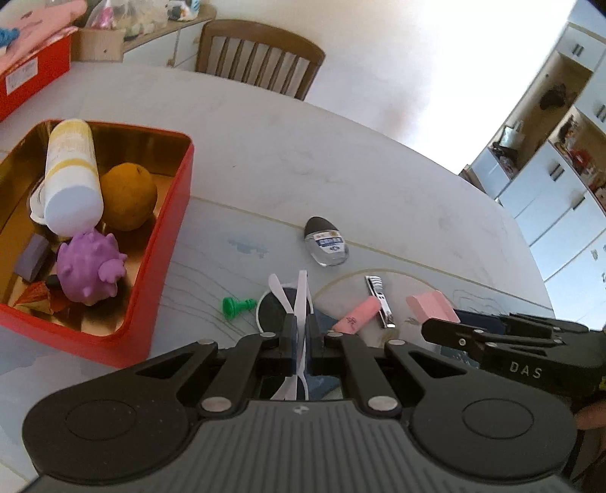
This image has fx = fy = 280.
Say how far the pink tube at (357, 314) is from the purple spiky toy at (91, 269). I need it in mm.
202 millimeters
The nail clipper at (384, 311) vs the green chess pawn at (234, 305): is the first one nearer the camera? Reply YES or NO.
NO
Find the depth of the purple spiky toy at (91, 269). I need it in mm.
136 millimeters
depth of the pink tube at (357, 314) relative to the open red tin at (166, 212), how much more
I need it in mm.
63 millimeters
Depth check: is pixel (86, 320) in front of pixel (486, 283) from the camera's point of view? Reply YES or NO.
YES
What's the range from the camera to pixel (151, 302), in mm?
167 millimeters
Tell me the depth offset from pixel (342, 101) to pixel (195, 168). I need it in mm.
-749 millimeters
